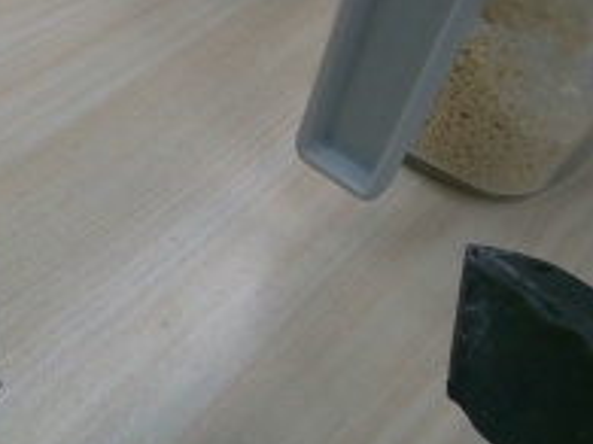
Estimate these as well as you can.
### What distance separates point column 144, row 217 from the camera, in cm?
around 15.9 centimetres

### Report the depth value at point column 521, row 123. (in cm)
around 16.3 centimetres

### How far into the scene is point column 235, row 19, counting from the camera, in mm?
around 211 millimetres

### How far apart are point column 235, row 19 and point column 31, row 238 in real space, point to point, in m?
around 0.102 metres

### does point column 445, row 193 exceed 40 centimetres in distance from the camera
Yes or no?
no

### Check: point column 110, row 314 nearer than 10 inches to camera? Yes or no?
yes

